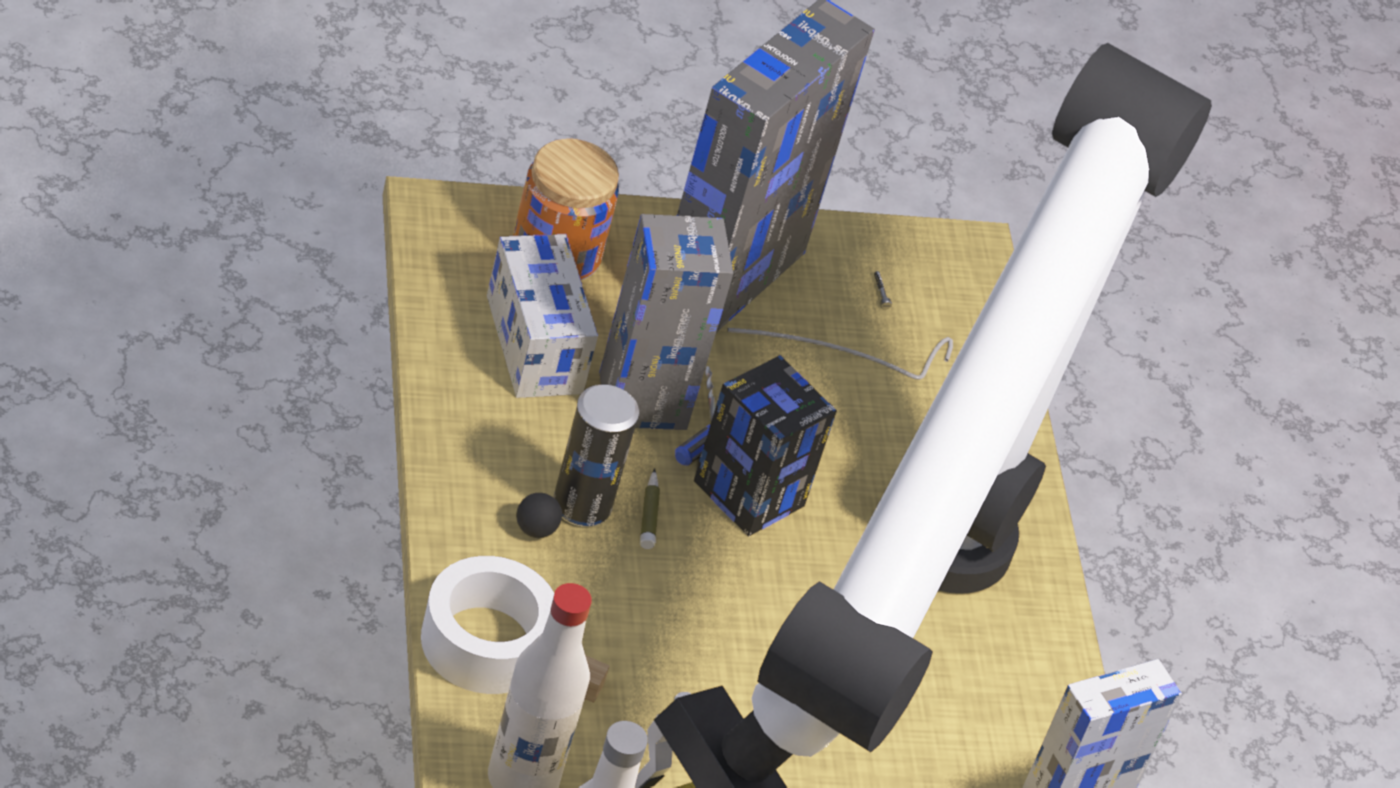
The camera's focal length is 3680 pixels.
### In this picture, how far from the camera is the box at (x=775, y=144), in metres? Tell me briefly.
Estimated at 3.24m.

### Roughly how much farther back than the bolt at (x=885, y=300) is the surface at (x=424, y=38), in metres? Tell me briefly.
1.09m.

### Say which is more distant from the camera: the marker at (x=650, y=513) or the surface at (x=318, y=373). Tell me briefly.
The farther one is the surface at (x=318, y=373).

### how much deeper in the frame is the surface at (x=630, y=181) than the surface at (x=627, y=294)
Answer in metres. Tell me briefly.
Roughly 1.22m.

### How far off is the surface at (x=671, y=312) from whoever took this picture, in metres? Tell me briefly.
It's roughly 3.20m from the lens.

